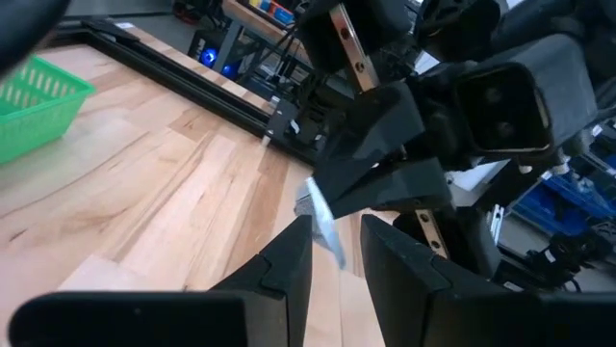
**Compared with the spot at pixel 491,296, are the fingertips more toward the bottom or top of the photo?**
top

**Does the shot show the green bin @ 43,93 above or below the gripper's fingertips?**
above

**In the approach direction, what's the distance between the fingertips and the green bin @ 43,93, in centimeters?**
20.2

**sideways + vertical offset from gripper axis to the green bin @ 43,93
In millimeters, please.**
left by 262 / up by 30

